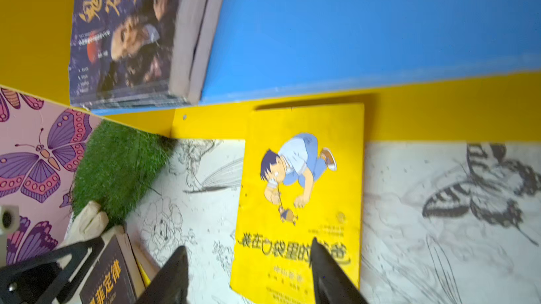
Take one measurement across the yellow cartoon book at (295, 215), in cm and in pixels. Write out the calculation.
Real size ≈ 14.2 cm
Edge pixels: (238, 212), (360, 219)
Size in the image = √((360 - 238)² + (219 - 212)²) = 122 px
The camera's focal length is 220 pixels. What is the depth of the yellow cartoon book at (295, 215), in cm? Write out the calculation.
Distance = focal length · real size / size in the image = 220 · 14.2 / 122 = 25.6 cm
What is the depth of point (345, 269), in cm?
20.5
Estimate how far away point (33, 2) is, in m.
0.263
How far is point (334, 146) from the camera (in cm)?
23.0
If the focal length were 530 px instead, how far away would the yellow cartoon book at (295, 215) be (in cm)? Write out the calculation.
Distance = focal length · real size / size in the image = 530 · 14.2 / 122 = 61.7 cm
